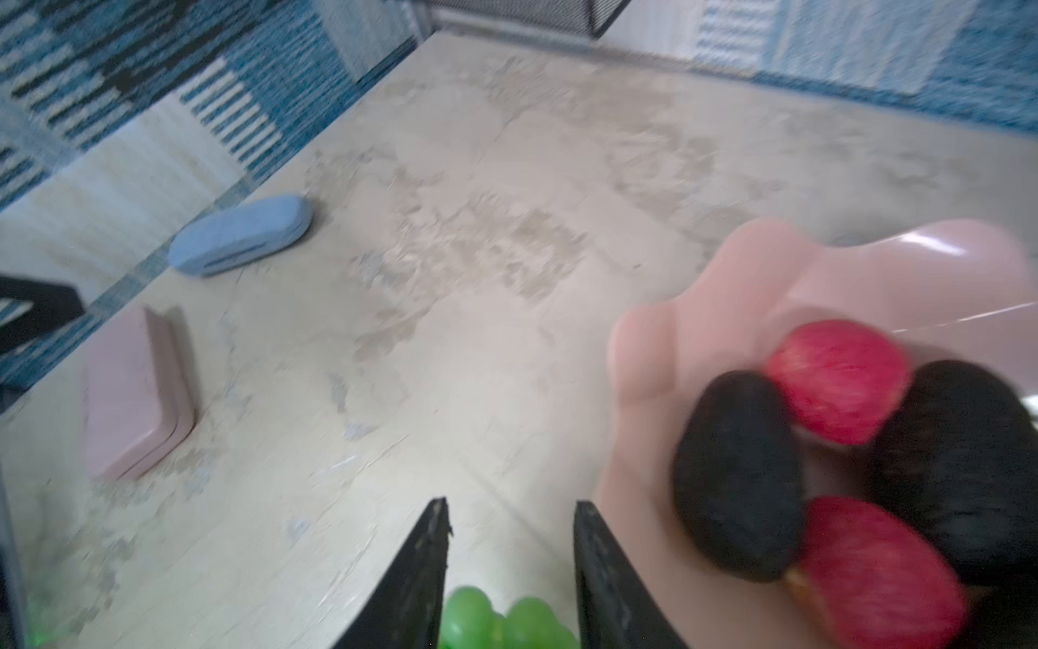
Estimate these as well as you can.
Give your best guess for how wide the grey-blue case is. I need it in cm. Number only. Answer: 5.7
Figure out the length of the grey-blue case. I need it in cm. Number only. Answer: 16.2
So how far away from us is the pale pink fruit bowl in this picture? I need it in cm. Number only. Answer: 18.4
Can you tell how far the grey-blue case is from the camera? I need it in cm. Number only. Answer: 37.9
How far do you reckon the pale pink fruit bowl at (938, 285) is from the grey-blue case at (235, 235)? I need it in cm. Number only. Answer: 54.4
